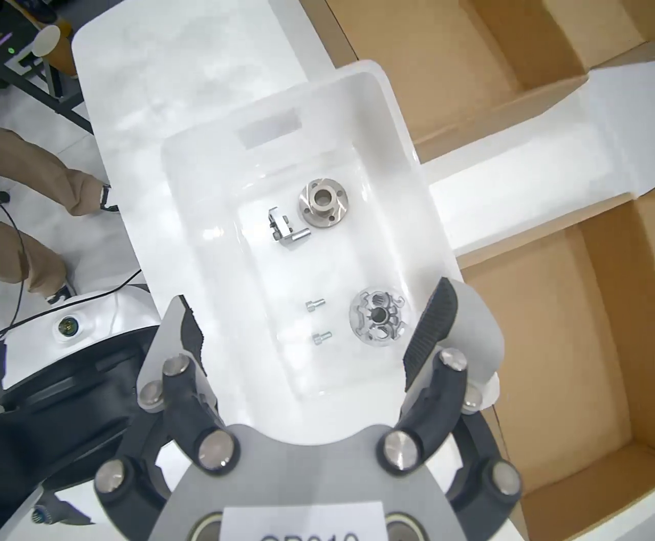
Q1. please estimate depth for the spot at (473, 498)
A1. roughly 5.9 centimeters

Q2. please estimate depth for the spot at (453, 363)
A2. roughly 7.5 centimeters

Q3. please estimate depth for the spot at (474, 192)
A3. roughly 28.1 centimeters

